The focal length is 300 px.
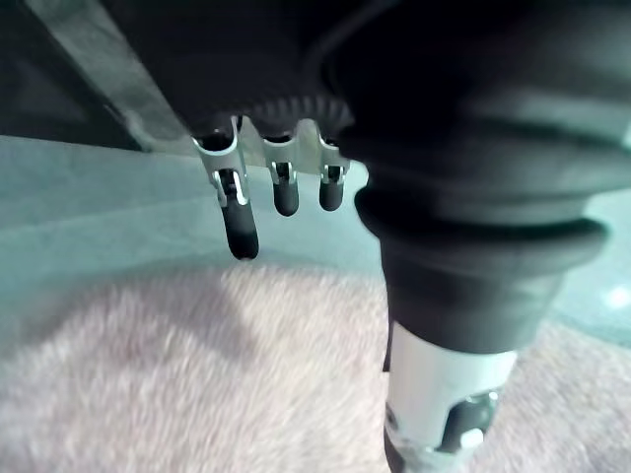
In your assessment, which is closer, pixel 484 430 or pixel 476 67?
pixel 476 67

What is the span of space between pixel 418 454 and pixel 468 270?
0.05m

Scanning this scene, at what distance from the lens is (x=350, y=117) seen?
65 mm

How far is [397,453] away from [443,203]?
6.7cm

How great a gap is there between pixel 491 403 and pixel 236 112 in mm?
94

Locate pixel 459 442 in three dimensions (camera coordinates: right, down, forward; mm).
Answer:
(33, 47, 72)

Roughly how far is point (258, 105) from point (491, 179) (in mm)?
55

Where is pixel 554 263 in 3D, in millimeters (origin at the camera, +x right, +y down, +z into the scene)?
(40, 3, 53)

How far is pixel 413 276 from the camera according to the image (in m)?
0.06

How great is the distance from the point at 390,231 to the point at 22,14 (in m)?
0.26

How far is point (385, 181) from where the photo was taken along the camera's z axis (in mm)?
61

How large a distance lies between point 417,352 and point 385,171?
4.1 cm

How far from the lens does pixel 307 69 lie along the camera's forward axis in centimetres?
6.2

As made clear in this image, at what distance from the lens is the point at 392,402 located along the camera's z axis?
0.08m

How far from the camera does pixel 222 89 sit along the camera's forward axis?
2.79 inches

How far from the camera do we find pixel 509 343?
0.207 ft

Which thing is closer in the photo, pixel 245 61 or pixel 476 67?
pixel 476 67

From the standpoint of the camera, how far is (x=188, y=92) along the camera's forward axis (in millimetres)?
73

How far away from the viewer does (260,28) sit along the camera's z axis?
0.186ft

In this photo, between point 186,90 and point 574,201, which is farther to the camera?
point 186,90

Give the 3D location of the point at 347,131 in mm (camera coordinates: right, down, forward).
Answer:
(5, -25, 64)
